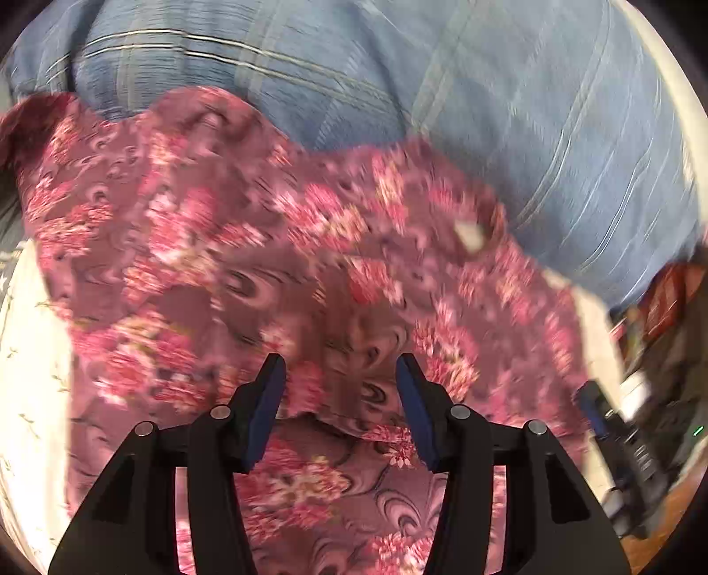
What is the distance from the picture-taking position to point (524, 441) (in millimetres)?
61

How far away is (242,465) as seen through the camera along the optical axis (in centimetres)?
6.0

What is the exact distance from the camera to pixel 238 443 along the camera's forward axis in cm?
6.4

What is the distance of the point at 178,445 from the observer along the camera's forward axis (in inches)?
2.42

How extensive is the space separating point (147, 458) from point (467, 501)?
0.275ft

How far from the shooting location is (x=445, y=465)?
0.063 meters

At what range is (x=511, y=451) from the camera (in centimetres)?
6.1

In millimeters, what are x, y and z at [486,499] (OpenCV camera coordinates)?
(33, 48, 42)

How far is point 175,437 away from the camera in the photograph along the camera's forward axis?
6.4 cm

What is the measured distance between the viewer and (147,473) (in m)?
0.046

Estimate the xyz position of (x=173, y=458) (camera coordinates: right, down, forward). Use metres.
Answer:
(-0.052, 0.051, 0.059)

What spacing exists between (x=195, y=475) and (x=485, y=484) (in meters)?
0.071

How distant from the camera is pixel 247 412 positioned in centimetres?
7.4

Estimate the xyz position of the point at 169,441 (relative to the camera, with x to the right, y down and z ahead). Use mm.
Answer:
(-54, 47, 62)
